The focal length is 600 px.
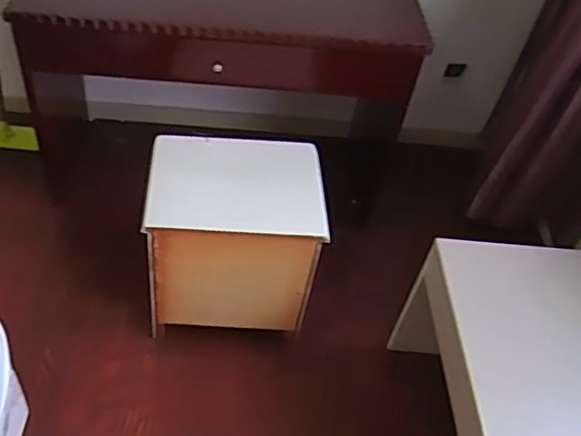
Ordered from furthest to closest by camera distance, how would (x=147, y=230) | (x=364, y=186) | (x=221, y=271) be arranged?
(x=364, y=186) > (x=221, y=271) > (x=147, y=230)

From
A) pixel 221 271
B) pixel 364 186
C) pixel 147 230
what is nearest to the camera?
pixel 147 230

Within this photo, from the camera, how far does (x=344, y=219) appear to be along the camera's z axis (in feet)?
7.805

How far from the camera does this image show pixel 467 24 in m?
2.459

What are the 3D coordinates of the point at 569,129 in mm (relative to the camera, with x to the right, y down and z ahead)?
(868, -271, 2064)

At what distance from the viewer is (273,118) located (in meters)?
2.537

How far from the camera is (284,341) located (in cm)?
191.6

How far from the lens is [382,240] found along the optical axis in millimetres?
2313

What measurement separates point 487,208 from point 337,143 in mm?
663

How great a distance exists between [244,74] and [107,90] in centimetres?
84.1

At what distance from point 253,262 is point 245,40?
26.09 inches

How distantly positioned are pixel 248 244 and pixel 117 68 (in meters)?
0.792

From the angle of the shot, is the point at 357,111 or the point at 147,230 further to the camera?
the point at 357,111

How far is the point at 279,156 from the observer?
1692 millimetres

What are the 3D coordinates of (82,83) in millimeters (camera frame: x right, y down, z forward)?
(-869, -562, 2482)

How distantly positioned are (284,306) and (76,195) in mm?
900

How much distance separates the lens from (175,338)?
1.851m

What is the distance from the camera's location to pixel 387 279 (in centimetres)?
234.5

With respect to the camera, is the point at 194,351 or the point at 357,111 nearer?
the point at 194,351

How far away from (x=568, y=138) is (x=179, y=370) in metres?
1.438

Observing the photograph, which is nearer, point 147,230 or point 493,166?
point 147,230

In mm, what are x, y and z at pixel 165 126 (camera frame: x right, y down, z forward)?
(-533, -390, 2556)

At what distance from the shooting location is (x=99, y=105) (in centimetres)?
252.8
